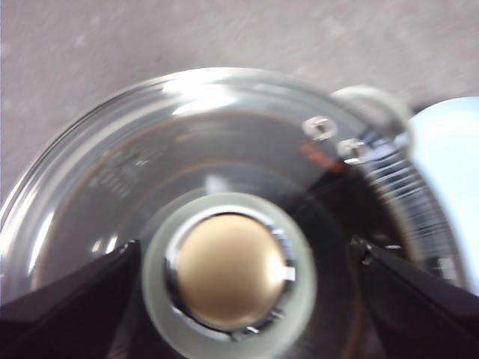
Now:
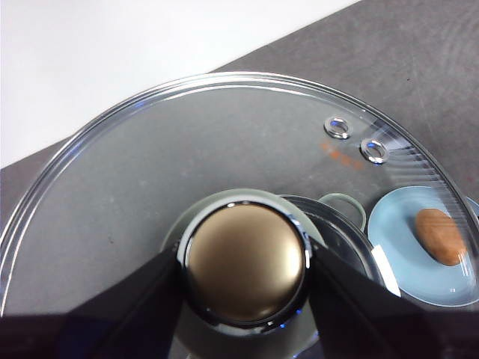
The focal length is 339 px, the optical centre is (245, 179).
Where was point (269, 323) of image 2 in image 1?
moved
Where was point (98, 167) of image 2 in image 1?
out of view
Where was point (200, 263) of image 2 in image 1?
moved
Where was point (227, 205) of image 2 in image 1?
moved
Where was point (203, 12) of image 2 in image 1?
out of view
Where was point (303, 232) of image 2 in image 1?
moved
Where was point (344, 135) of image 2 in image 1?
moved
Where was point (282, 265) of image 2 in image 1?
moved
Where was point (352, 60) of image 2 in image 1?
out of view
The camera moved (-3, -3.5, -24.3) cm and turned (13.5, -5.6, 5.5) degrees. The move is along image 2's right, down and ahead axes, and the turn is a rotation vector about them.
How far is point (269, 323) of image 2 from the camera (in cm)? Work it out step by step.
In image 1: it moved, so can't triangulate
Depth by eye ≈ 9.9 cm
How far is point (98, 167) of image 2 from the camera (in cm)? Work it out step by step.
In image 1: out of view, so can't triangulate
Depth by eye ≈ 61.5 cm
